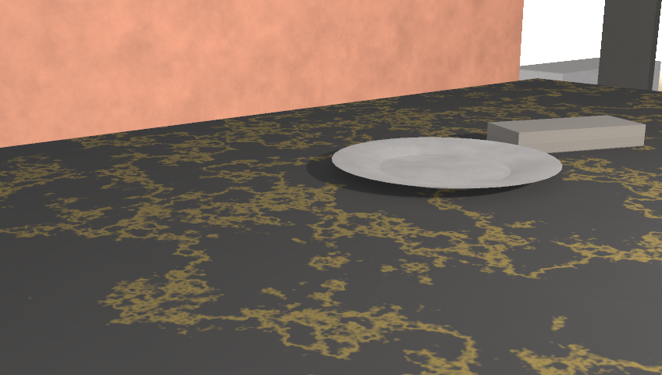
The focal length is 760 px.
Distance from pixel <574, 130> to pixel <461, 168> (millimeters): 191
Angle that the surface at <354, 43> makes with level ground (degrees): 90
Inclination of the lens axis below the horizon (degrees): 15
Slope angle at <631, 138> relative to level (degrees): 90
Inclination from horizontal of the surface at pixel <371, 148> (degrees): 8
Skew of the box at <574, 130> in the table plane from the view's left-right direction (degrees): 18
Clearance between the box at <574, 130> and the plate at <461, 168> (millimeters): 4
